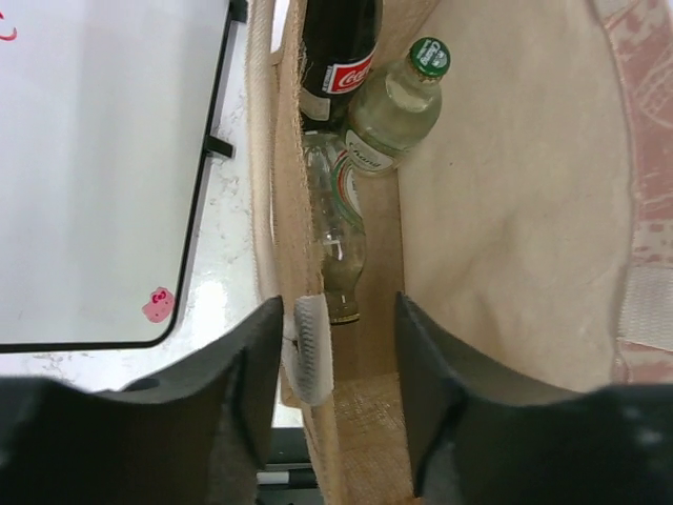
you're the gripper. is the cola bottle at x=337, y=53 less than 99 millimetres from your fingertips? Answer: no
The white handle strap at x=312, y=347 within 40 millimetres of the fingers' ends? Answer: yes
